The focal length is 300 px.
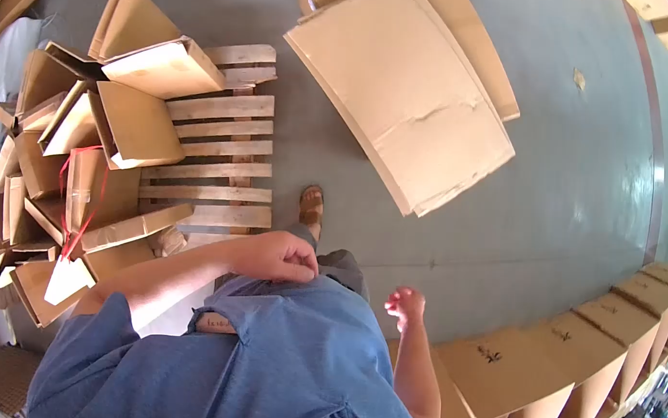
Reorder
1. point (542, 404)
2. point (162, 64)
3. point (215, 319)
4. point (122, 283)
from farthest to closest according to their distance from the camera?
point (542, 404) → point (162, 64) → point (122, 283) → point (215, 319)

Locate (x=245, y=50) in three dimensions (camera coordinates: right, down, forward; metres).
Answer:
(-0.371, -0.711, 1.141)

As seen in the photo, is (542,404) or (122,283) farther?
(542,404)

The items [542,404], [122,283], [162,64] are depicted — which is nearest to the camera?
[122,283]

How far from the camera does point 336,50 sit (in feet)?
3.04

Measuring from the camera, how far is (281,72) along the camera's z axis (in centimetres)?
123.6

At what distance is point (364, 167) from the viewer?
4.743 feet

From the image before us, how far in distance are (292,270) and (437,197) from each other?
0.77 m

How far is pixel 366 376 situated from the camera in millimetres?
303

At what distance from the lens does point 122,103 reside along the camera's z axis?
713 millimetres

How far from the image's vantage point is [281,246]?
41.4cm

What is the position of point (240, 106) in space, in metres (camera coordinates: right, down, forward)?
(-0.390, -0.440, 1.169)

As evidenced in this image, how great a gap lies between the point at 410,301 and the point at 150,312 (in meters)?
0.53

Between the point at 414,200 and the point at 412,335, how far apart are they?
0.56 m

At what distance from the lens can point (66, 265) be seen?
0.72m

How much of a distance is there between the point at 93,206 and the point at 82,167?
0.493ft

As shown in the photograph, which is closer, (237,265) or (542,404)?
(237,265)

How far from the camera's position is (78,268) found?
2.389 ft

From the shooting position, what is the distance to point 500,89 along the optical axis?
995mm

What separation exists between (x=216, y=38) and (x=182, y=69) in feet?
1.41

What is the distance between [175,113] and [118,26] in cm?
52.7

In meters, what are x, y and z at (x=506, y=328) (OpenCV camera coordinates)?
(1.041, 0.676, 1.435)

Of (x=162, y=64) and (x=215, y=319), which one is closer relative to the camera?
(x=215, y=319)
